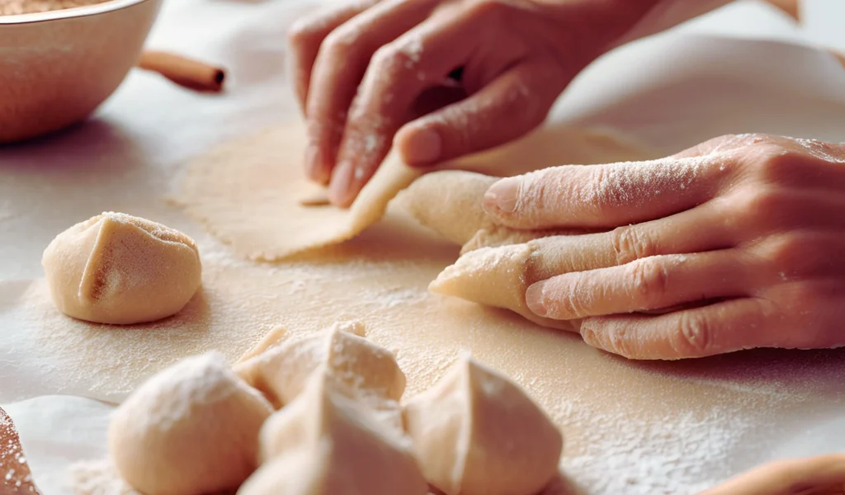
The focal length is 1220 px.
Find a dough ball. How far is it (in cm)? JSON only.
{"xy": [337, 359], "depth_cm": 34.5}
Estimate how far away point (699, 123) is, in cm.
53.4
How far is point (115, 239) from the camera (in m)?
0.400
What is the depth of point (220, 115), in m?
0.570
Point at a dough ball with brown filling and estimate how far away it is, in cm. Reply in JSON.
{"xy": [120, 270], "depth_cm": 40.0}
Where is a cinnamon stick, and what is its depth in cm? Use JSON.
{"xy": [184, 70], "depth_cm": 59.6}
